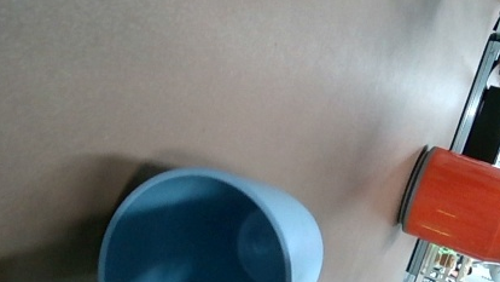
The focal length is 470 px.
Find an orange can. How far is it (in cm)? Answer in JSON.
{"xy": [466, 205], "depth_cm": 82.8}
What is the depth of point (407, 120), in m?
0.66
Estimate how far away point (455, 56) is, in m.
0.88
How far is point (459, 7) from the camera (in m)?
0.74
